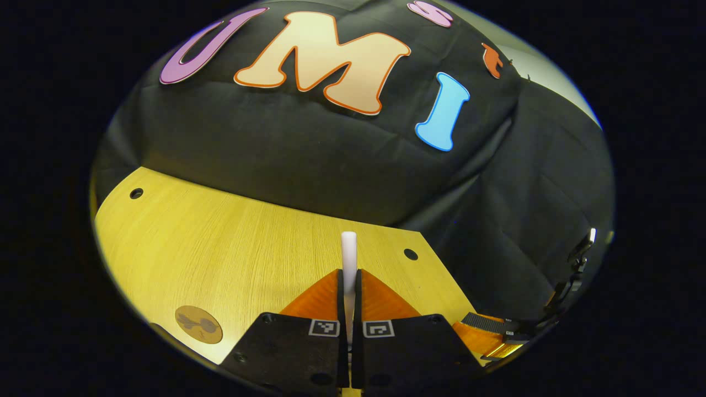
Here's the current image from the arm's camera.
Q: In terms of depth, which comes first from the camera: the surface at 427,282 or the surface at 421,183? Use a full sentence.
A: Weighing the surface at 427,282 against the surface at 421,183 for camera distance, the nearer is the surface at 427,282.
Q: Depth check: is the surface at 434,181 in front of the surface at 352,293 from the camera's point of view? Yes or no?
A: no
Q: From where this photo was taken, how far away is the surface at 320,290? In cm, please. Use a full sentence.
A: The camera sees the surface at 320,290 at a depth of 10.7 cm.
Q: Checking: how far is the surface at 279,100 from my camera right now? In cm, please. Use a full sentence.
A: From the look of it, the surface at 279,100 is 32.4 cm from the camera.
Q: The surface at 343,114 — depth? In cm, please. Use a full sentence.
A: The camera is separated from the surface at 343,114 by 39.5 cm.
